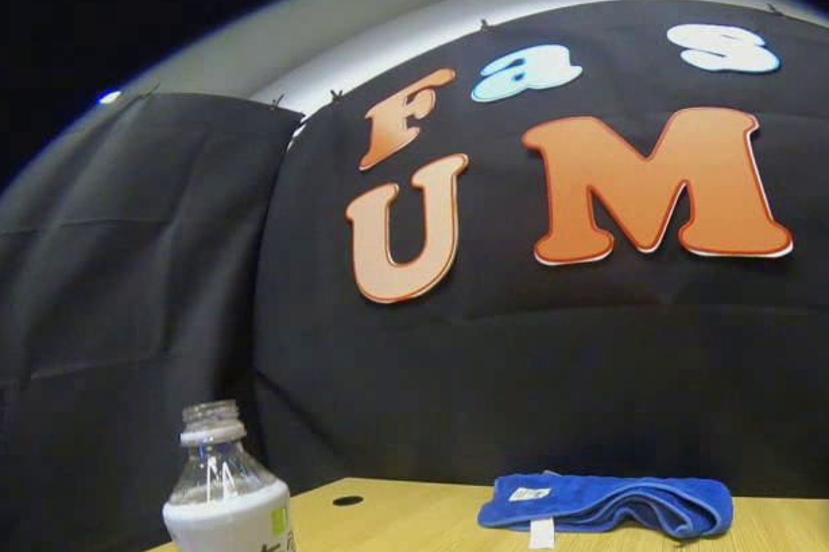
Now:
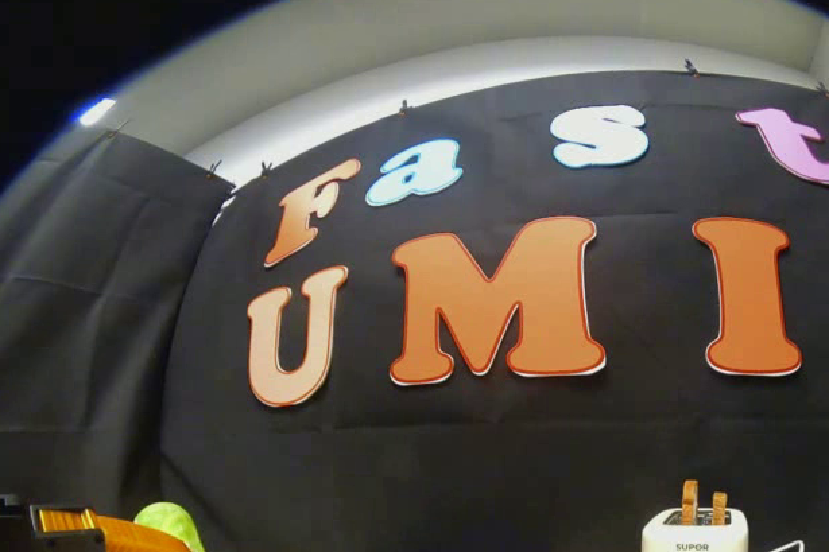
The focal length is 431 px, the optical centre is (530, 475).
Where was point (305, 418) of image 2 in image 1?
[427, 311]
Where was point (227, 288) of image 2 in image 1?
[316, 199]
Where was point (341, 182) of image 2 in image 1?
[436, 88]
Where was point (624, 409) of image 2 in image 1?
[812, 300]
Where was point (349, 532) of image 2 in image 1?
[486, 438]
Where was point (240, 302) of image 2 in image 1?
[336, 206]
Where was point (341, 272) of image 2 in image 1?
[459, 160]
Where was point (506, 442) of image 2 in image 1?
[683, 329]
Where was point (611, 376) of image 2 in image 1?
[795, 264]
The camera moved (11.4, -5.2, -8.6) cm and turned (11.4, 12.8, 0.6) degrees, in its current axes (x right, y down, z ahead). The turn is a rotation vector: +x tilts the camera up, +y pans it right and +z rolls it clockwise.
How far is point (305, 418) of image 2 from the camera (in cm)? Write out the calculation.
In image 1: (427, 311)
Lens distortion: too large to triangulate
Estimated depth ~ 75.3 cm
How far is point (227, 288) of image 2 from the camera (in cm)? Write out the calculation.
In image 1: (316, 199)
Lens distortion: too large to triangulate
Estimated depth ~ 80.9 cm
